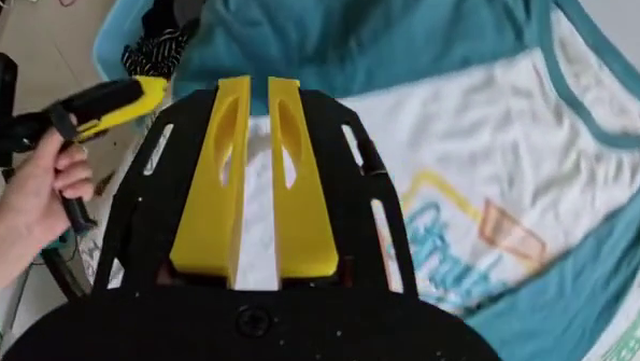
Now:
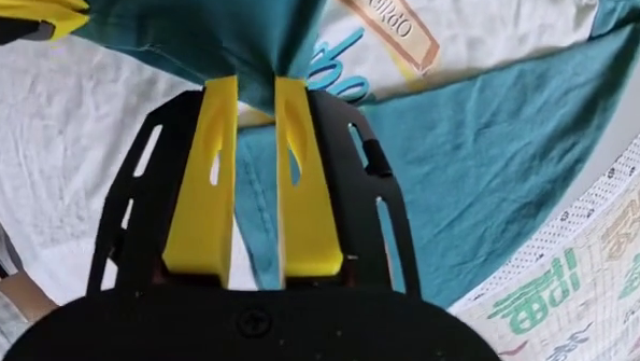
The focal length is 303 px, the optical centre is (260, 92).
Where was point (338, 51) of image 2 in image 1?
[486, 269]
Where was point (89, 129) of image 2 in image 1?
hidden
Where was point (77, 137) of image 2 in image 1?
hidden
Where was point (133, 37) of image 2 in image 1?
hidden
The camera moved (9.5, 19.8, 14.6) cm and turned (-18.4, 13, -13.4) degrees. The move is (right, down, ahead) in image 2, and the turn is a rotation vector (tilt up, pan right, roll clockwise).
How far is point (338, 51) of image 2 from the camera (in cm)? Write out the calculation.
Same point in image 1: (486, 269)
Lens distortion: too large to triangulate
Estimated depth ~ 24.8 cm
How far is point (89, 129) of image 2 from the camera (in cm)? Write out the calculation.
Same point in image 1: hidden, so can't triangulate
Estimated depth ~ 31.1 cm
